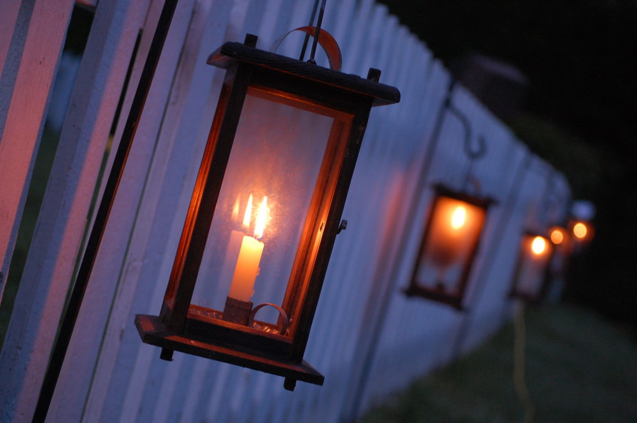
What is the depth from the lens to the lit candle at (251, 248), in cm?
137.0
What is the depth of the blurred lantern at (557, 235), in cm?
606.2
